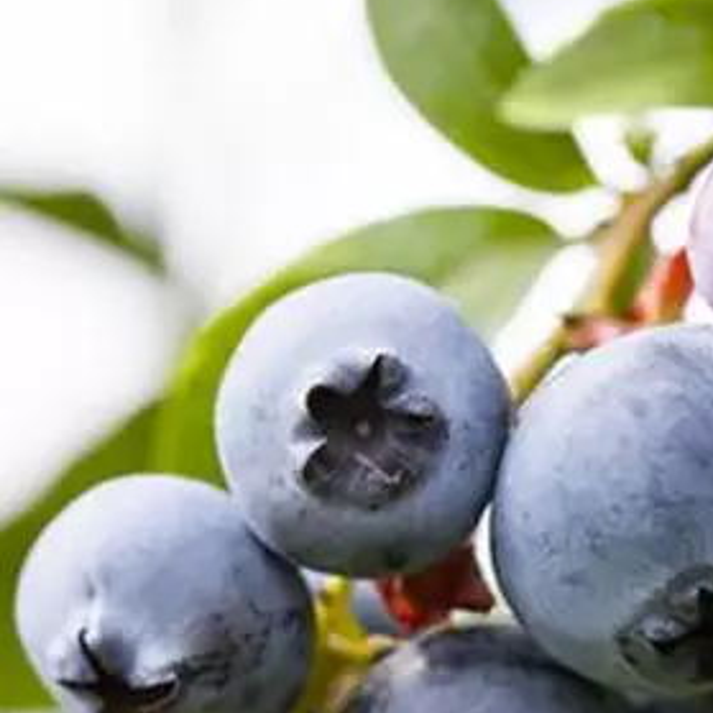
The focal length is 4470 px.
- What's the length of the vector from the blueberry cluster at 594,573 to the blueberry at 681,509 in inches? Number only.
= 0.2
